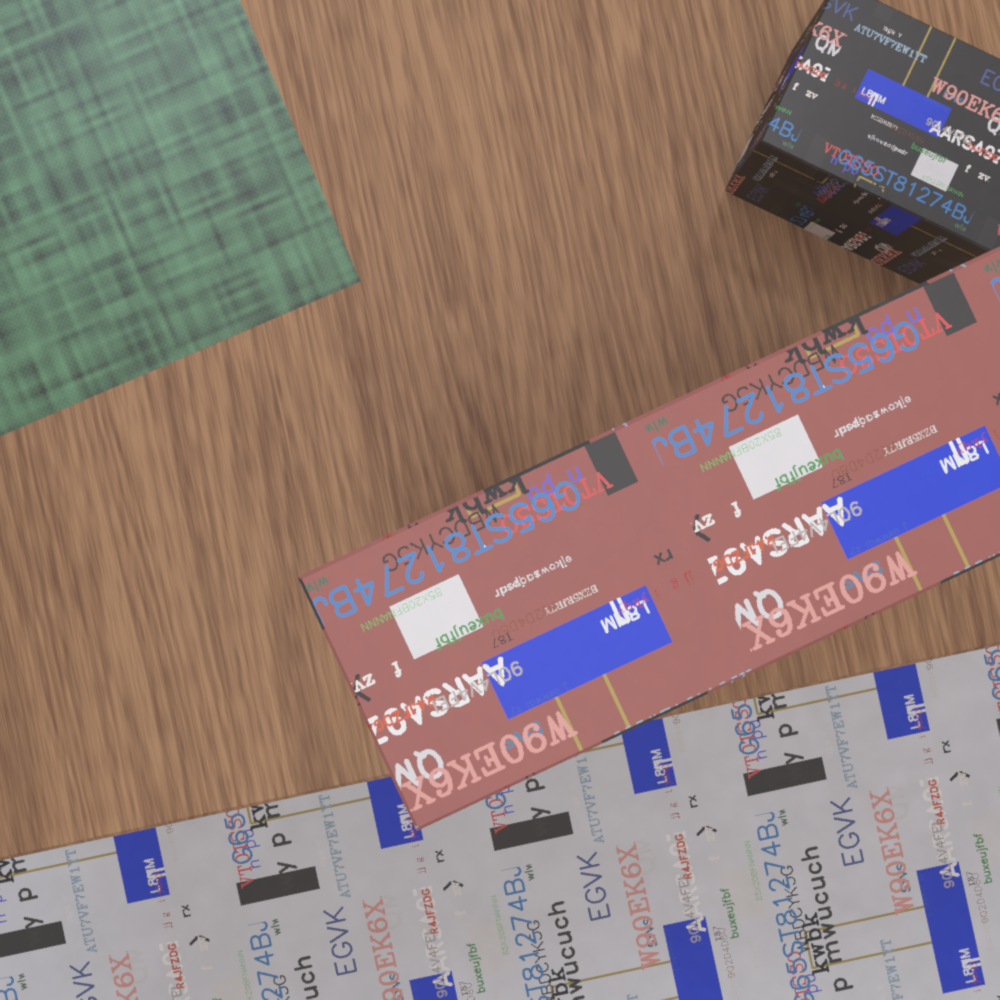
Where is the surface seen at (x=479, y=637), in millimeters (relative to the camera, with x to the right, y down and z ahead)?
(-4, 28, 211)

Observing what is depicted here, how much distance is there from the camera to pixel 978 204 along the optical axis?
40.8 cm

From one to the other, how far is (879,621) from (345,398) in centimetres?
26.3

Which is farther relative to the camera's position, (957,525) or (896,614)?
(896,614)

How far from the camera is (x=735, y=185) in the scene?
46.0cm

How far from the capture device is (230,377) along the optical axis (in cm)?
47.2

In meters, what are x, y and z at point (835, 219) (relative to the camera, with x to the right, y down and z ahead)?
(0.144, -0.120, 0.446)

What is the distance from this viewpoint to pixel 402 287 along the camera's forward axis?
47.3 centimetres

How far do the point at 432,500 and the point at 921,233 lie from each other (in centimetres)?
23.4

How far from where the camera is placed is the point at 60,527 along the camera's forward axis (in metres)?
0.472

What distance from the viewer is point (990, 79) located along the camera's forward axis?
0.408 metres

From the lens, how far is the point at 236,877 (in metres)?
1.226

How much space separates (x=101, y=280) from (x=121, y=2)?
127 mm

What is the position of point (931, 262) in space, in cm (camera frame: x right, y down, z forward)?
(18.4, -10.1, 44.3)

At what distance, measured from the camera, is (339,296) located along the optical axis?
1.550 ft

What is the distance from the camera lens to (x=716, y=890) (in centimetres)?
122.6

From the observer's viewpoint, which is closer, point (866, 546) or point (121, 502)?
point (866, 546)

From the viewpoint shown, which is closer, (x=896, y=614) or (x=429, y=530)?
(x=429, y=530)

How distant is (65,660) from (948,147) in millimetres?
434

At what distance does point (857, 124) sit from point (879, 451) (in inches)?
9.78

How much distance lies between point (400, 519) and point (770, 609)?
11.02 inches

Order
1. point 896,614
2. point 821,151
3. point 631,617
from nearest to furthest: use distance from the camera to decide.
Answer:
point 631,617 → point 821,151 → point 896,614

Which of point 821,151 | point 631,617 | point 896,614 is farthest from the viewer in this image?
point 896,614
